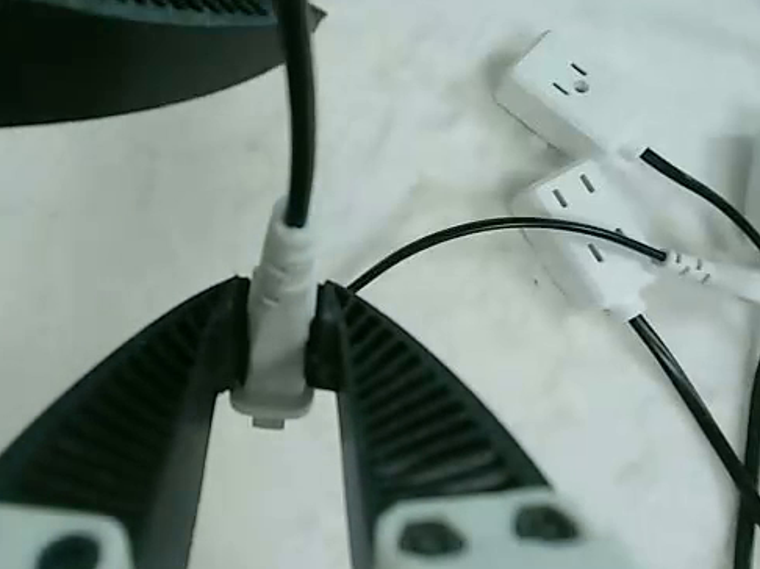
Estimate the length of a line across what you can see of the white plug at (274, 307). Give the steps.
Real size ≈ 1.2 cm
Edges: (247, 306), (314, 309)
Size in pixels = sqrt((314 - 247)^2 + (309 - 306)^2) = 67 px
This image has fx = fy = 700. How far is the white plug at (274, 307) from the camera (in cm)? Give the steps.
Distance from the camera = focal length * real size / size in pixels = 700 * 1.2 / 67 = 12.5 cm
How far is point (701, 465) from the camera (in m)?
0.240
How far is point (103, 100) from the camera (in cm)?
10.2
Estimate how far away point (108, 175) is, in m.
0.263
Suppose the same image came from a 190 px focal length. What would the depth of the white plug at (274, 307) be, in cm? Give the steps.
Distance from the camera = focal length * real size / size in pixels = 190 * 1.2 / 67 = 3.4 cm
